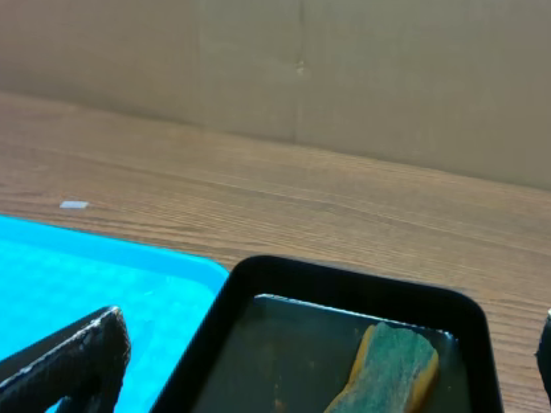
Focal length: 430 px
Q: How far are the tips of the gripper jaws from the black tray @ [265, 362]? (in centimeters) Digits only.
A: 22.8
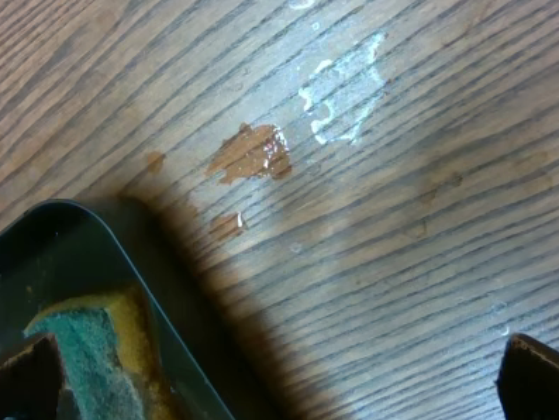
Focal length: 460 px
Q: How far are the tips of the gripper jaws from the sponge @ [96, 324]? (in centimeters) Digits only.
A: 12.4
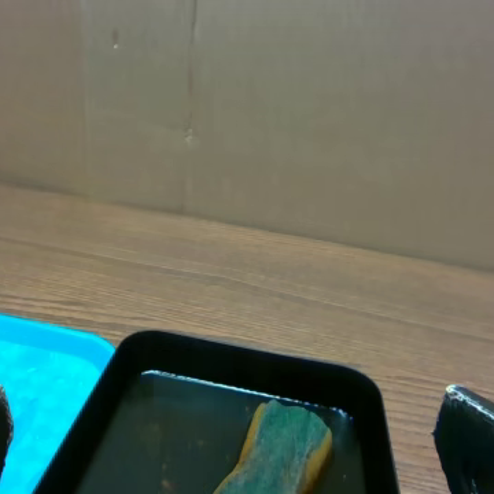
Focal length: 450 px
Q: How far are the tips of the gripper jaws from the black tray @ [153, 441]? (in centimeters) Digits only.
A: 22.8
